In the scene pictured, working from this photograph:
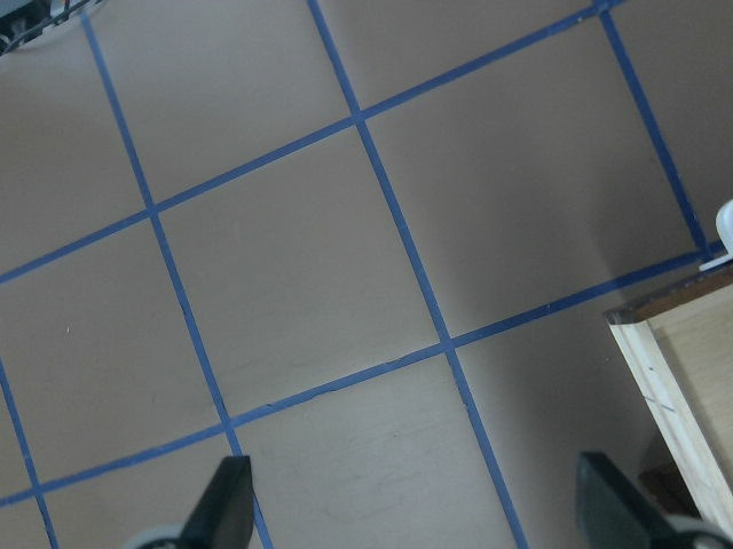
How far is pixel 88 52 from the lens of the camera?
0.584 m

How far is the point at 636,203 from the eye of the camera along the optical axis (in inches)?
18.82

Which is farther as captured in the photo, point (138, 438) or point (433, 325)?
point (138, 438)

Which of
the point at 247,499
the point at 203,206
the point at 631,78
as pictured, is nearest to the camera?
the point at 247,499

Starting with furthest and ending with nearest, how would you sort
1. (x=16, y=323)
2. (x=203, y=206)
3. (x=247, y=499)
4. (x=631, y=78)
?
(x=16, y=323) > (x=203, y=206) > (x=631, y=78) > (x=247, y=499)

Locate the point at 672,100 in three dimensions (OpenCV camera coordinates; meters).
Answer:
(0.270, -0.156, 0.473)

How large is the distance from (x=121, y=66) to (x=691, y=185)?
58.6 cm

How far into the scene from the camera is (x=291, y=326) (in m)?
0.537

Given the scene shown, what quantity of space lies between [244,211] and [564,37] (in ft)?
1.153

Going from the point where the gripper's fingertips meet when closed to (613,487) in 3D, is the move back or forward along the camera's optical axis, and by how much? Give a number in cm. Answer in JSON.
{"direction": "back", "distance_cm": 3.6}

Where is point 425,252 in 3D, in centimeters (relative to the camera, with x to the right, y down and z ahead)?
(5.2, -2.1, 51.2)

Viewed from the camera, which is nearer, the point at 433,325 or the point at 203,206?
the point at 433,325

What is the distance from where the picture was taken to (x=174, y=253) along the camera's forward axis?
561 mm

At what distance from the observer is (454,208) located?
1.666 ft

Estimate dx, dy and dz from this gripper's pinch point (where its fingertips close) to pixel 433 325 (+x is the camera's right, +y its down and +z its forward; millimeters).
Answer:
(48, -9, 350)

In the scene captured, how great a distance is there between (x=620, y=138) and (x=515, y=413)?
27.0 centimetres

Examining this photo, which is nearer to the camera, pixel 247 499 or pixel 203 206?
pixel 247 499

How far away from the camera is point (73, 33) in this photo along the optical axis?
588 millimetres

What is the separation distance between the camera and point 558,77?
492 millimetres

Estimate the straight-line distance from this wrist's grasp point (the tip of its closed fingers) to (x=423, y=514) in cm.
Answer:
39.2

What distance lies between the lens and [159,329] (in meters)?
0.563

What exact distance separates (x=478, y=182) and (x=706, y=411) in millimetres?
264

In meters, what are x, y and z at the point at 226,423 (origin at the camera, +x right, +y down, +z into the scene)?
(-0.150, 0.156, 0.548)

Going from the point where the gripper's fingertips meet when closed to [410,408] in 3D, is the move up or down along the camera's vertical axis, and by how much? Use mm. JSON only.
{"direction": "down", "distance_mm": 73}

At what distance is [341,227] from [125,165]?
252mm

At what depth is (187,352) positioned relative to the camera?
0.557 metres

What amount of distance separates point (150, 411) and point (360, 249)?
0.932 ft
